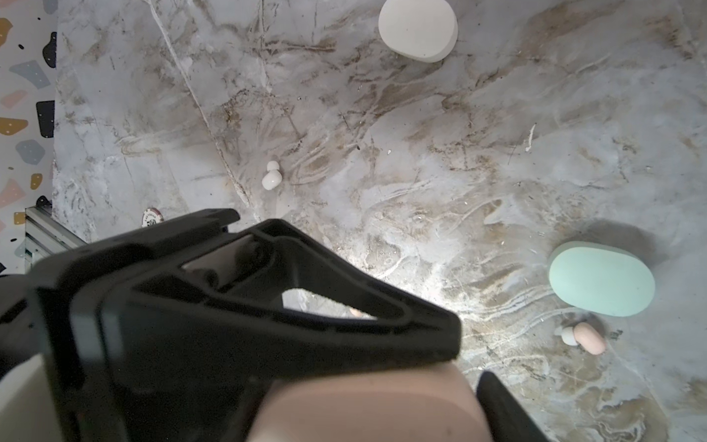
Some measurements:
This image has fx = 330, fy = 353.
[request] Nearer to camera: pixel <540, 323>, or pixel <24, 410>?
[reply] Pixel <24, 410>.
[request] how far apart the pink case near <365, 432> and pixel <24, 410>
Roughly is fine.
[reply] 0.08 meters.
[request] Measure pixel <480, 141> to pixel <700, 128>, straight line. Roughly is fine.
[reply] 0.13 meters.
